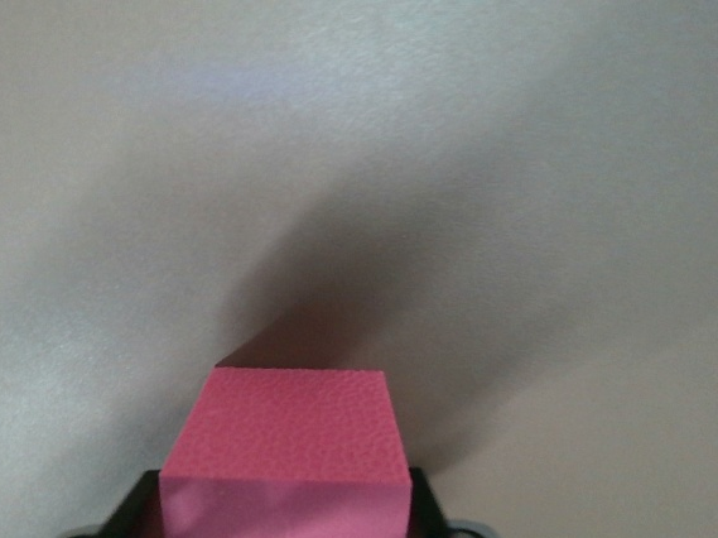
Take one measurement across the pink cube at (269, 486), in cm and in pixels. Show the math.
True span ≈ 5.9 cm
Edge pixels: (160, 486), (409, 486)
Span in the image = 409 − 160 = 249 px
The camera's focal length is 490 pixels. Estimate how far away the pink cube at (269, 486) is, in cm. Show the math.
Distance = focal length × true span ÷ span in the image = 490 × 5.9 ÷ 249 = 11.6 cm
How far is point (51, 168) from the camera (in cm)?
15.0
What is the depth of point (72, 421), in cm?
17.9
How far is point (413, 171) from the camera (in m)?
0.149
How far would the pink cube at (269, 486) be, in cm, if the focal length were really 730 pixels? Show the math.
Distance = focal length × true span ÷ span in the image = 730 × 5.9 ÷ 249 = 17.3 cm
